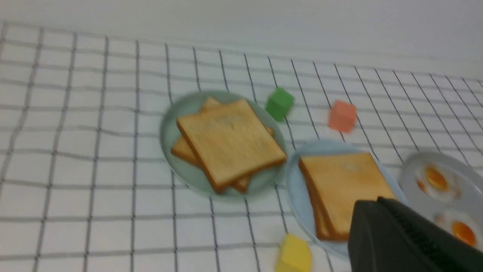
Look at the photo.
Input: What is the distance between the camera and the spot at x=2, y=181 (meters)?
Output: Its depth is about 0.410 meters.
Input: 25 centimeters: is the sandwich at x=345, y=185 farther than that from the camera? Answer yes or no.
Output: Yes.
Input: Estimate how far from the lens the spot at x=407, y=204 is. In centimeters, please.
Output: I'd say 51.5 centimeters.
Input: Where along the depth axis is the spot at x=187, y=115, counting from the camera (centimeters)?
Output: 49.9 centimeters.
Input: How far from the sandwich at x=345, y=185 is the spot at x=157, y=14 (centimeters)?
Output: Looks like 40.4 centimeters.
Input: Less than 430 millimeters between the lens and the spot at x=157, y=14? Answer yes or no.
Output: No.
